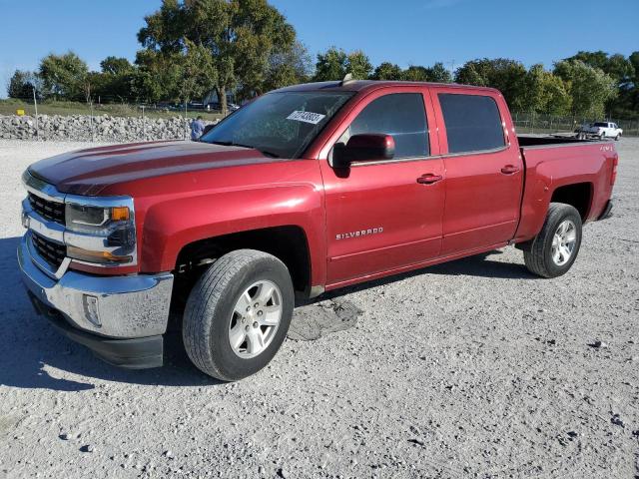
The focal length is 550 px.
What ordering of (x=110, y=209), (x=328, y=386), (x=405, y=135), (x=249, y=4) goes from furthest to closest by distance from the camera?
(x=249, y=4) > (x=405, y=135) > (x=328, y=386) > (x=110, y=209)

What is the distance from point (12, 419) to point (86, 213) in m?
1.20

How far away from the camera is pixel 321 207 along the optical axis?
12.0 feet

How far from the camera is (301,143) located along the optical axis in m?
3.88

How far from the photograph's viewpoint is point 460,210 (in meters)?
4.64

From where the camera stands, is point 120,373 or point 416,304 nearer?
point 120,373

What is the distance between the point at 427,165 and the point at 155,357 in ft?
8.21

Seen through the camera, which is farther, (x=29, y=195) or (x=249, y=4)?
(x=249, y=4)

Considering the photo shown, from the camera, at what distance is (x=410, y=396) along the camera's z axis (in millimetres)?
3377

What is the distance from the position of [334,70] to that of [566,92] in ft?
98.7

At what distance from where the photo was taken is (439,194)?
14.5 feet

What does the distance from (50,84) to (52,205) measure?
66.0 m

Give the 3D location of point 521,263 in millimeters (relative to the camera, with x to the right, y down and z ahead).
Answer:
(2353, 285, 6441)

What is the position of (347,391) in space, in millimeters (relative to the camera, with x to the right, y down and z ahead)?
(176, 940, 3418)

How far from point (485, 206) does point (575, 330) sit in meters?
1.26

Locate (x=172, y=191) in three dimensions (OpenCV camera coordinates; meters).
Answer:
(-0.81, -0.27, 3.05)

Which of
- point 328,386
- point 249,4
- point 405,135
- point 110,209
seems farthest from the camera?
point 249,4

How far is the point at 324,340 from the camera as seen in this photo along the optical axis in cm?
416

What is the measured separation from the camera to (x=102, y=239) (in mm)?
2941

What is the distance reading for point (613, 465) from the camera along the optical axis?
278 centimetres

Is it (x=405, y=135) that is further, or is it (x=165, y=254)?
(x=405, y=135)

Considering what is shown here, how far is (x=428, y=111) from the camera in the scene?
4512mm

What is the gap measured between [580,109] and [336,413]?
245ft
